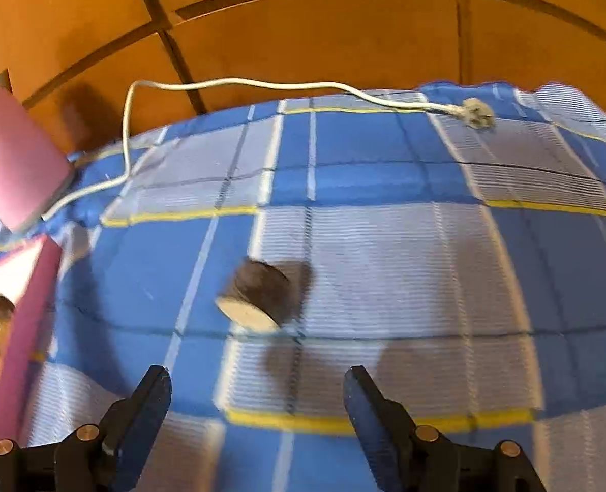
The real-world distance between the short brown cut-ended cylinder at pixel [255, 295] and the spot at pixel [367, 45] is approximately 35.8 cm.
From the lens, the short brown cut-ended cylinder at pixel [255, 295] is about 15.4 cm away.
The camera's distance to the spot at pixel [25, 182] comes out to 28.9 cm.
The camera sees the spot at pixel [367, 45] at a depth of 33.9 cm.
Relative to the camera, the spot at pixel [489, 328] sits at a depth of 15.1 cm.
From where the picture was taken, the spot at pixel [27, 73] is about 31.6 cm away.
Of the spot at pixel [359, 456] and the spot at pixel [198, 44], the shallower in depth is the spot at pixel [359, 456].
